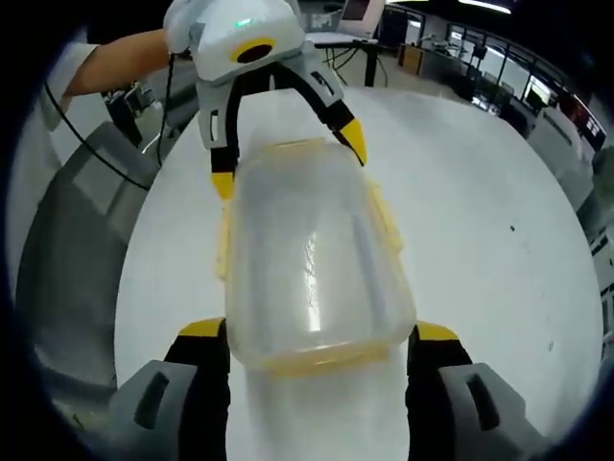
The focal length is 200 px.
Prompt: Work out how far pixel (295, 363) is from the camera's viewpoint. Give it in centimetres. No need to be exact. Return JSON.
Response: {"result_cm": 9}

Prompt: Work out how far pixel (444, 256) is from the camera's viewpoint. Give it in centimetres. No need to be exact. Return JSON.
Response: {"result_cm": 19}

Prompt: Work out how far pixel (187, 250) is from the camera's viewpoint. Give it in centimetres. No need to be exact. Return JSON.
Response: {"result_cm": 21}

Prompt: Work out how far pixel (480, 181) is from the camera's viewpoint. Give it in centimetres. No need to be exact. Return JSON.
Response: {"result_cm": 26}

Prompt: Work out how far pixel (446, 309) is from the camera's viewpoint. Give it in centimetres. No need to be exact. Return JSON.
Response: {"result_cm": 16}

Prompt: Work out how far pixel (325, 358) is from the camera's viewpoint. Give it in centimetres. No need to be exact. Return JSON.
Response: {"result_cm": 9}

